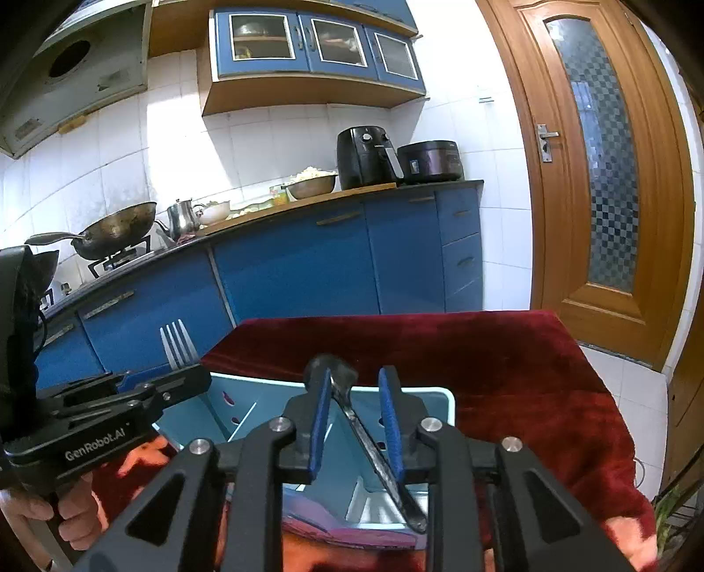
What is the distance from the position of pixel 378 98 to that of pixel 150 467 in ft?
5.369

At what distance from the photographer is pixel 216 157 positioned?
35.66 inches

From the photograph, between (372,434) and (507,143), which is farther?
(507,143)

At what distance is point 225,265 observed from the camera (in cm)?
59.3

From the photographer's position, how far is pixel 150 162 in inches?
29.06

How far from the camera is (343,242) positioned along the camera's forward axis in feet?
2.570

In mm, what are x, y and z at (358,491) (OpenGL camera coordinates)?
(5, -134, -162)

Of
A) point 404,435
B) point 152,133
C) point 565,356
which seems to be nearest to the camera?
point 404,435

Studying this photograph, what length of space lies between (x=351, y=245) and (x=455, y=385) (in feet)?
2.010

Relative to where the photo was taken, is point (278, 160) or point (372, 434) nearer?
point (372, 434)

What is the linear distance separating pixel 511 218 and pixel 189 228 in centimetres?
142.3

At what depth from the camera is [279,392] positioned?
0.157 m

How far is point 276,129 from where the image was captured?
1020mm

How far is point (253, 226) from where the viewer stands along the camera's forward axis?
2.008ft

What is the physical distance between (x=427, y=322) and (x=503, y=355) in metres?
0.133

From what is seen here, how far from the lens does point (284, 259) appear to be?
68.4cm

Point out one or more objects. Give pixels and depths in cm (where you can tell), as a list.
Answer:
- tray (445, 396): 12.0 cm
- dark spoon (356, 424): 11.7 cm
- wooden door (606, 175)

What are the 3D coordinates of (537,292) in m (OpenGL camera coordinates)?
(0.941, 0.064, -1.138)
